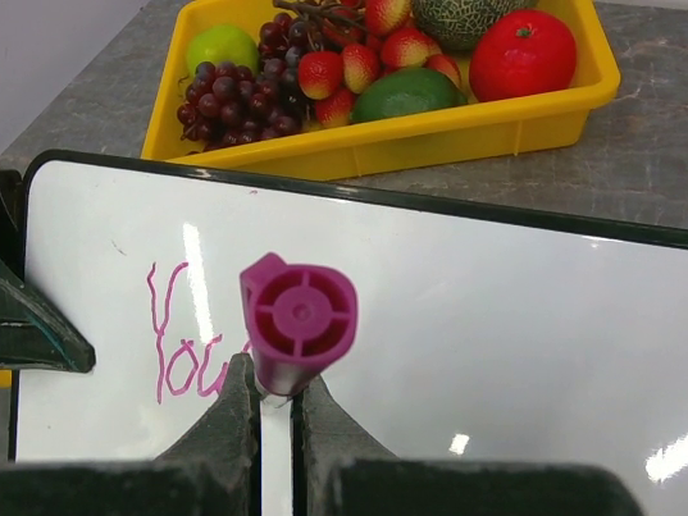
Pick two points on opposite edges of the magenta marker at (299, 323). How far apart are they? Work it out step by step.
True size ≈ 1.4 cm
Edge pixels: (247, 328), (357, 318)
Apparent size = √((357 − 247)² + (328 − 318)²) = 110 px
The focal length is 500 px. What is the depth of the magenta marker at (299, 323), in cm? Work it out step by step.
Distance from the camera = focal length × true size / apparent size = 500 × 1.4 / 110 = 6.4 cm
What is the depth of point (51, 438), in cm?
27.8
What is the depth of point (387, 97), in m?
0.396
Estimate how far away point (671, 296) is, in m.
0.145
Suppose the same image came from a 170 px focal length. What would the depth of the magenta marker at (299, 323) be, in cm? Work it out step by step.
Distance from the camera = focal length × true size / apparent size = 170 × 1.4 / 110 = 2.2 cm
